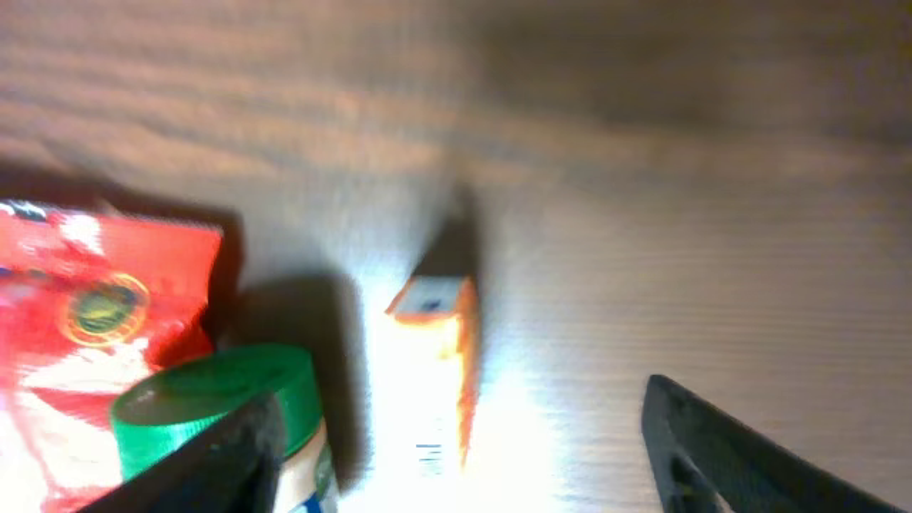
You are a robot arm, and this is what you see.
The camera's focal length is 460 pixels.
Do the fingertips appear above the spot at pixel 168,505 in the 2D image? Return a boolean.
true
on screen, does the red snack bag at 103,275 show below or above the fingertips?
above
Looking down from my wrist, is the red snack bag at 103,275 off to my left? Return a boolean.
true
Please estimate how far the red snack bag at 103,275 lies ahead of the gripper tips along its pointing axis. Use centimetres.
about 8.1 centimetres
